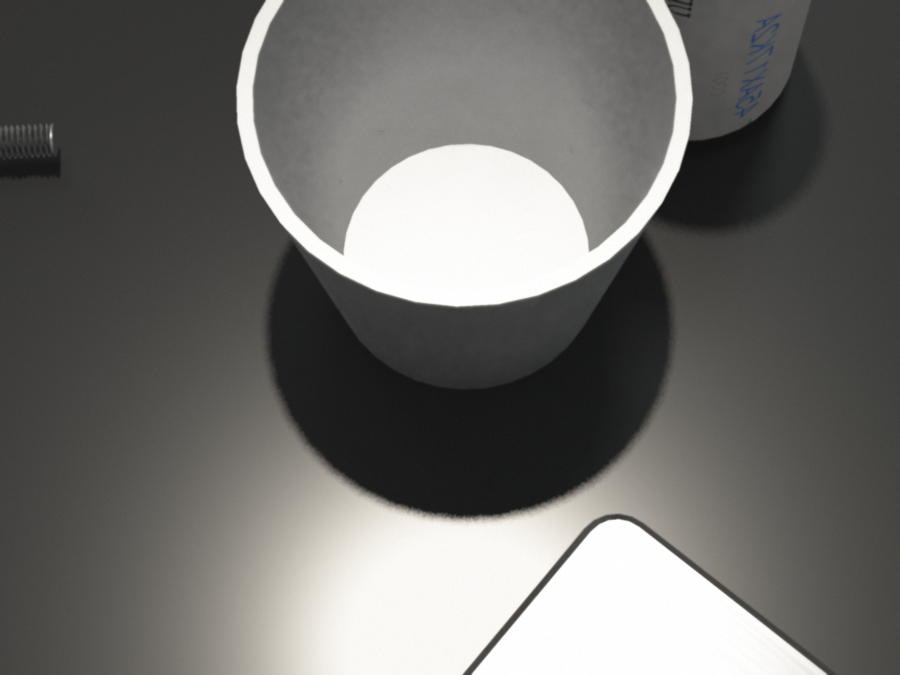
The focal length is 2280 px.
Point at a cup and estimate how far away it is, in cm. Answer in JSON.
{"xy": [464, 164], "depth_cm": 53.1}
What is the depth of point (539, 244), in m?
0.524
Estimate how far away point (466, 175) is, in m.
0.530
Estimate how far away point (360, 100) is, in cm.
50.1
